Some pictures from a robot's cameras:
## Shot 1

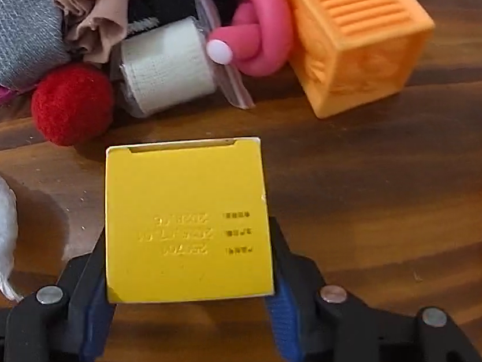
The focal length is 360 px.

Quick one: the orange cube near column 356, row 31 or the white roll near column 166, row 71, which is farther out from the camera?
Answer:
the white roll
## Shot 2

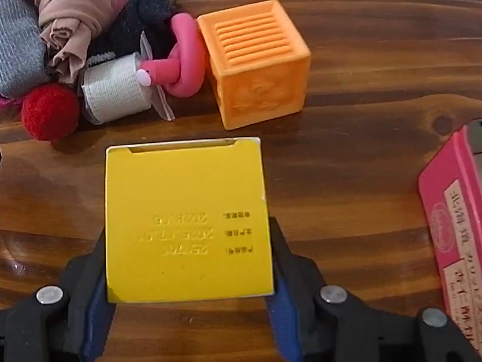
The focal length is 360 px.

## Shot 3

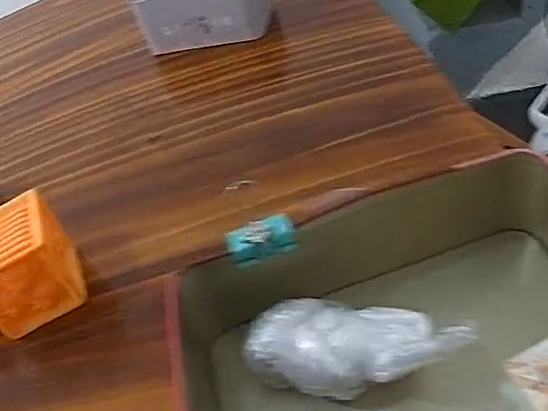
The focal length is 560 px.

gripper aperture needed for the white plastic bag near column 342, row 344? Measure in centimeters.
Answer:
3.7 centimetres
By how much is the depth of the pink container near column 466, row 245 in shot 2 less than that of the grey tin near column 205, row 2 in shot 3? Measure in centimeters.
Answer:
29.8 centimetres
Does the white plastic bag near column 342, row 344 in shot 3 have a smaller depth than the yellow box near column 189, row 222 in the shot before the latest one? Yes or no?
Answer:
no
